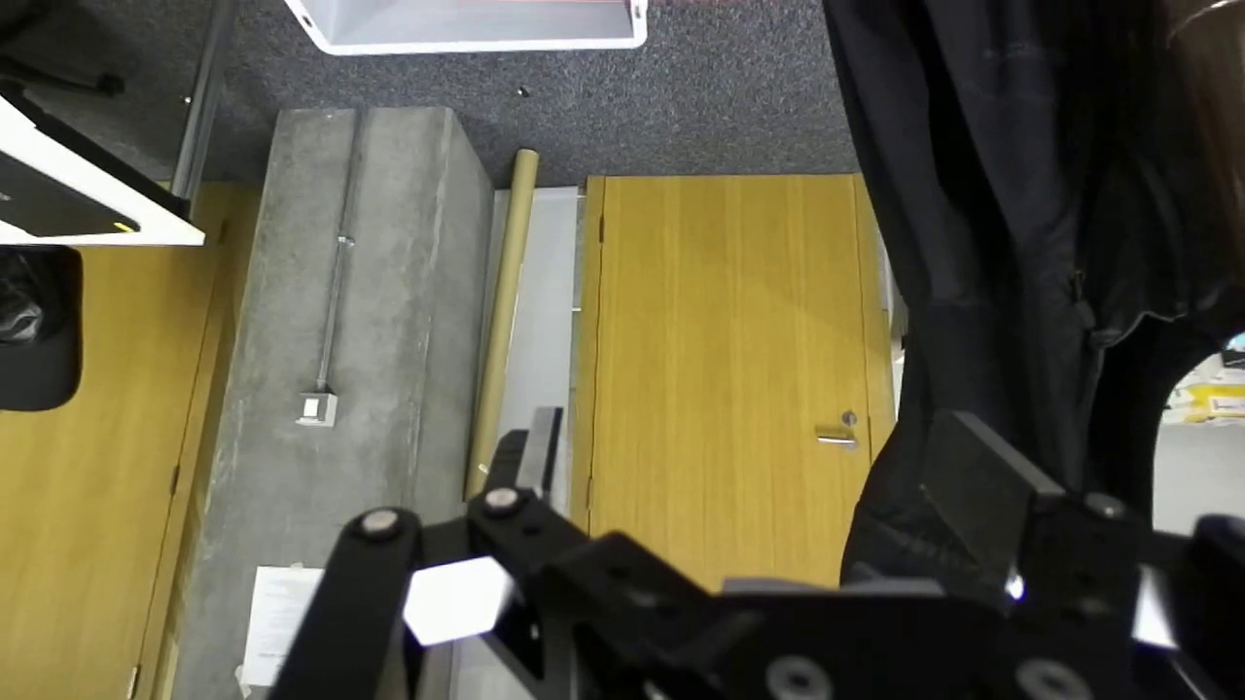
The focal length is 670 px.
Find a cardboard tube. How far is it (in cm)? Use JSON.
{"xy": [502, 310], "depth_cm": 231.8}
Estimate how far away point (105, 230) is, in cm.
135.5
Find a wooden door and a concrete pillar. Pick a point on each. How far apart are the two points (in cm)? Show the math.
Wooden door: pixel (729, 341), depth: about 232.0 cm
Concrete pillar: pixel (389, 292), depth: about 198.0 cm
Offset in the image plane: about 108.3 cm
Depth offset = 232.0 - 198.0 = 34.0 cm
Straight-line distance = sqrt(offset in the image plane^2 + depth offset^2) = sqrt(108.3^2 + 34.0^2) = 113.5 cm
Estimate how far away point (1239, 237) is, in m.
0.30
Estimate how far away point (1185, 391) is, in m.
2.02
